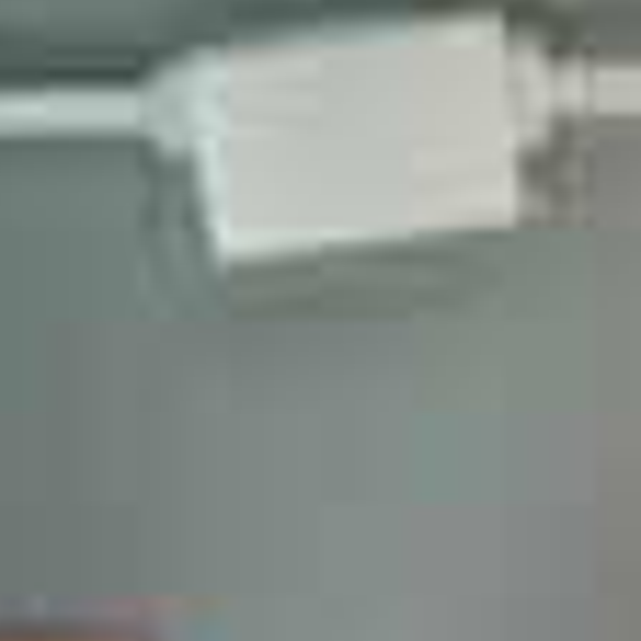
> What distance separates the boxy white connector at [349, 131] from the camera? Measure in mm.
Around 237 mm.
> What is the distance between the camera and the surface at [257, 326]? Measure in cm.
About 28.3 cm from the camera.
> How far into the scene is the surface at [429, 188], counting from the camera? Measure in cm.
The camera is 23.9 cm from the surface at [429, 188].
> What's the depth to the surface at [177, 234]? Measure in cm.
Somewhere near 27.8 cm.
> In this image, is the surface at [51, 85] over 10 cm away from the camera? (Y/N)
Y
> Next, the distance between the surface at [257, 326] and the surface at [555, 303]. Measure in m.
Around 0.048 m, point to point.
